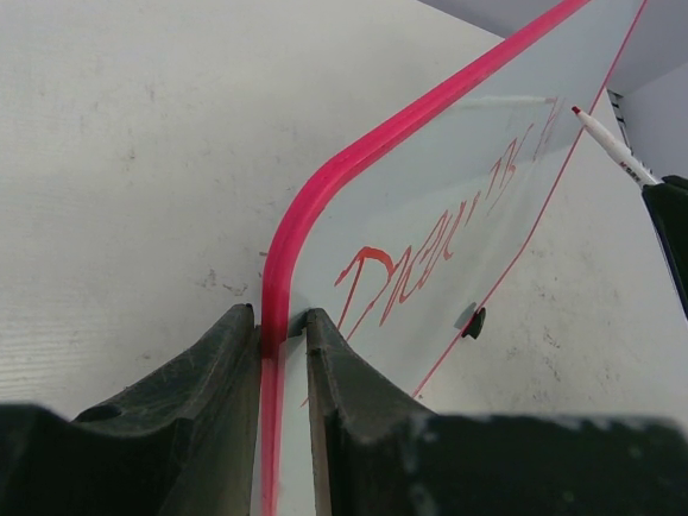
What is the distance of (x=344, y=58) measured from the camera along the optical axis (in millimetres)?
529

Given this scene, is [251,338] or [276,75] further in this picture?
[276,75]

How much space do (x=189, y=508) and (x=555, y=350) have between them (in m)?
0.592

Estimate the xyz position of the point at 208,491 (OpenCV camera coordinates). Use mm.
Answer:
(-19, 32, 69)

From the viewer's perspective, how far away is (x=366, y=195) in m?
0.146

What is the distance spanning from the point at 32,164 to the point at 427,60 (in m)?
0.460

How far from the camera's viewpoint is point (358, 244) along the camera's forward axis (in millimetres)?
157

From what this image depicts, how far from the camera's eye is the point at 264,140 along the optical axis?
435 millimetres

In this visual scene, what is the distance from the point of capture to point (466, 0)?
664 millimetres

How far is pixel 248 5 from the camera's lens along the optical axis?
473mm

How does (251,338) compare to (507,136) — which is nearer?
(251,338)

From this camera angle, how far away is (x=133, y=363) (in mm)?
317

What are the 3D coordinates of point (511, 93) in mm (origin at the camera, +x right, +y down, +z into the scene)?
(68, -67, 216)

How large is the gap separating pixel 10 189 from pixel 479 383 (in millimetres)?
424

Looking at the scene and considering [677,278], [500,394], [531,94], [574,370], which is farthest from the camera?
[574,370]

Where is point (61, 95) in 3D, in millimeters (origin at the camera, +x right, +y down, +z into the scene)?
(-197, -113, 340)

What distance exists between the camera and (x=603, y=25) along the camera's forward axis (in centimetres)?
29.4

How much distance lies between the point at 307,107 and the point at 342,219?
364 mm

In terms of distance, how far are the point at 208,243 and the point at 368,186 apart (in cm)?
25.5

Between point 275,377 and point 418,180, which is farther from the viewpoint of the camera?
point 418,180

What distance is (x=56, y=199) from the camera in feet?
1.043

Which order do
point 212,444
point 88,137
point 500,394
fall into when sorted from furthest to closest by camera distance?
point 500,394 > point 88,137 > point 212,444

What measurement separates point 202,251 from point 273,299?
0.844 feet
